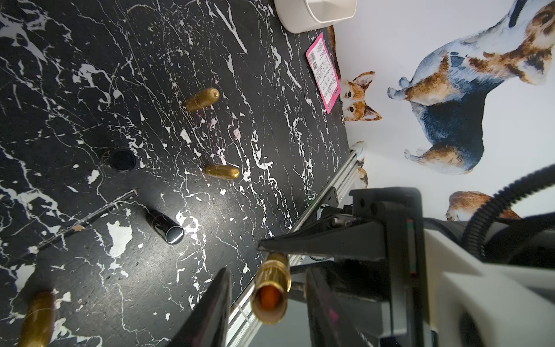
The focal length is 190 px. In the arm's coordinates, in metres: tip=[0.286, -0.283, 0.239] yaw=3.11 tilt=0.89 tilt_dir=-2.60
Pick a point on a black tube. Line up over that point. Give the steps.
Black tube: pixel (164, 225)
Spot straight below the gripper: (271, 279)
Error right in the picture ≈ 0.003 m
Error up in the picture ≈ -0.011 m (measured parallel to the ground, though from here the point appears above the landing spot)
Picture right, in the arm's axes = (cos(yaw), sin(yaw)) = (cos(3.11), sin(3.11)) = (-1.000, 0.032)
Picture up, in the arm's axes = (-sin(yaw), cos(yaw)) = (-0.032, -1.000)
Move = error right × picture right + error up × picture up = 0.003 × (-1.000, 0.032) + (-0.011) × (-0.032, -1.000) = (-0.003, 0.011) m
New position = tip + move = (0.286, -0.283) + (-0.003, 0.011) = (0.283, -0.272) m
Distance to move = √((-0.003)² + 0.011²) = 0.011 m
Already lined up (within 0.02 m)? 0.011 < 0.02, so yes
